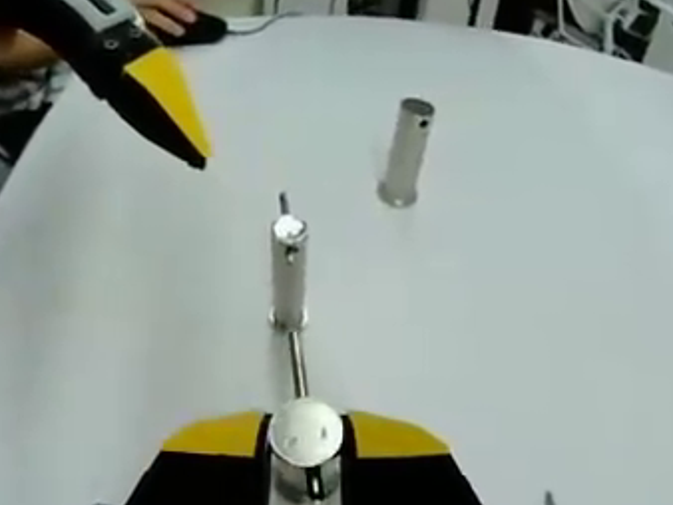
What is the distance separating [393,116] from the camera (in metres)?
0.324

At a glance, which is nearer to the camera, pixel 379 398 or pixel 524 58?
pixel 379 398

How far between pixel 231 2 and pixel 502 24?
196.0 centimetres

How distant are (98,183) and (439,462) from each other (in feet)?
0.843

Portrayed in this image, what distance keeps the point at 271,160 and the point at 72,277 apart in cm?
14.7

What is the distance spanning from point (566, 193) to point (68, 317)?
0.335 metres

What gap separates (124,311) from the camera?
0.187 meters

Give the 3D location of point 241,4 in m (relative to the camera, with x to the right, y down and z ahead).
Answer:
(-0.665, -1.826, 2.669)

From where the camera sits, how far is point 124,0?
5.42 inches

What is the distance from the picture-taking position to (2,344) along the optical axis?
161 mm

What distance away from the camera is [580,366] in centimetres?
19.1

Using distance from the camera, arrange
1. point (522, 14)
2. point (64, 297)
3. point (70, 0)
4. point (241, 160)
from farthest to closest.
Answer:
1. point (522, 14)
2. point (241, 160)
3. point (64, 297)
4. point (70, 0)

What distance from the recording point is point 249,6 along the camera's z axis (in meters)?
2.659

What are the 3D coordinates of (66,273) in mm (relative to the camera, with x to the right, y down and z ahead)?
(-146, 13, 196)

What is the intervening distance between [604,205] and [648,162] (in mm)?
140

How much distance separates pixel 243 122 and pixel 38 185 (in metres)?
0.160

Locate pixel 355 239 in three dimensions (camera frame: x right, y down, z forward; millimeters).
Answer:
(11, -7, 234)

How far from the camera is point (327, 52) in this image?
40.1cm

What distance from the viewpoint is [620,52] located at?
2.628 m

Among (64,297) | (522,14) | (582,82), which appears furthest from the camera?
(522,14)

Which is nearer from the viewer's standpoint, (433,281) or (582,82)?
(433,281)

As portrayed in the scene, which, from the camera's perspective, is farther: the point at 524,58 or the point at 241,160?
the point at 524,58

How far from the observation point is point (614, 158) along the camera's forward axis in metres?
0.333
